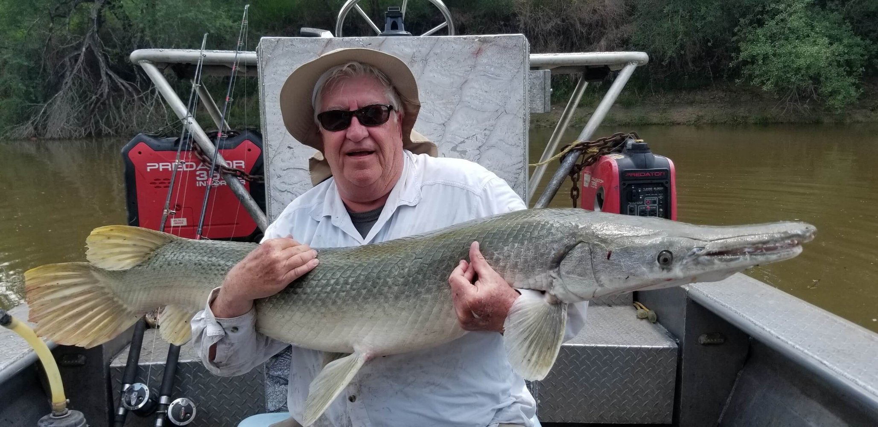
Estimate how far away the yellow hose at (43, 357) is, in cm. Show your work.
Edge pixels: (3, 311), (65, 412)
Physical size ≈ 47.6 cm
Apparent size = √((65 - 3)² + (412 - 311)²) = 119 px
Focal length ≈ 580 px
Depth = focal length × physical size / apparent size = 580 × 47.6 / 119 = 232.0 cm
